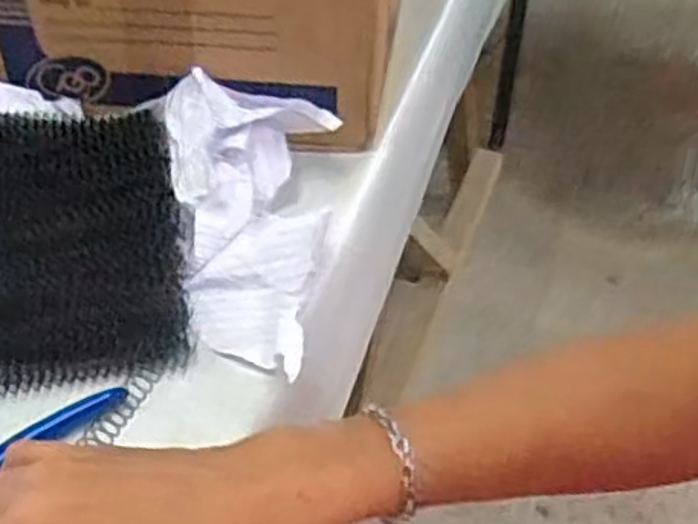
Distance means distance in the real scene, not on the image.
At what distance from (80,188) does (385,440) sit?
302 millimetres

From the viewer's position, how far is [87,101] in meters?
0.612

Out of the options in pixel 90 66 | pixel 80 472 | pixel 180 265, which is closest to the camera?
pixel 80 472

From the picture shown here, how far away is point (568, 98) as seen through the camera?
1988 mm

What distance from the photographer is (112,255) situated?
52.5cm

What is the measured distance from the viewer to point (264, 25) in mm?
557

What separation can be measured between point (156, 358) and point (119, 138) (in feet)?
0.575

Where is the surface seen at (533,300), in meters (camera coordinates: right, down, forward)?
(0.297, 0.062, 1.503)

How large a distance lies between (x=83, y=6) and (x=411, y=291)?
82.5 centimetres

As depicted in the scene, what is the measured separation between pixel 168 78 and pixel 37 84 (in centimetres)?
9.4

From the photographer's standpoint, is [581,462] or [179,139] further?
[179,139]

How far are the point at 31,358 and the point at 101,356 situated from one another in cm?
3.9

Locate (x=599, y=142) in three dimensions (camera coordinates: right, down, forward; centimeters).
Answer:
(51.4, -24.5, 193.5)

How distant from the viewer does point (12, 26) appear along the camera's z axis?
1.881 ft

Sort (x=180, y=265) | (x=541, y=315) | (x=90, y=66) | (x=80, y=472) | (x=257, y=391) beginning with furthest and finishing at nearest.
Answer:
(x=541, y=315) > (x=90, y=66) > (x=180, y=265) > (x=257, y=391) > (x=80, y=472)

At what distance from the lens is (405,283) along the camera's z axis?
1.317 metres

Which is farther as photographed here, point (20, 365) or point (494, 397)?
point (20, 365)

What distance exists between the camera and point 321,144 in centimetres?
61.1

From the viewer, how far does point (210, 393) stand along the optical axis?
0.480 meters

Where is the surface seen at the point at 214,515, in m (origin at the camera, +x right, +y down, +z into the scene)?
(-0.047, 0.089, 0.315)

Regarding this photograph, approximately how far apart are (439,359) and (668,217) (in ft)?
1.827

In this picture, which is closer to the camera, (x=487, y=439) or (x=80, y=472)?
(x=80, y=472)

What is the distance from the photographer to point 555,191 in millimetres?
1629
